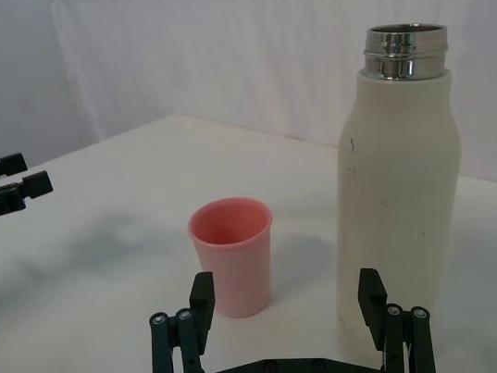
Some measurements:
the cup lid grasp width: 6 cm.
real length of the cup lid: 10 cm.
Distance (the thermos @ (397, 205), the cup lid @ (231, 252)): 13 cm.
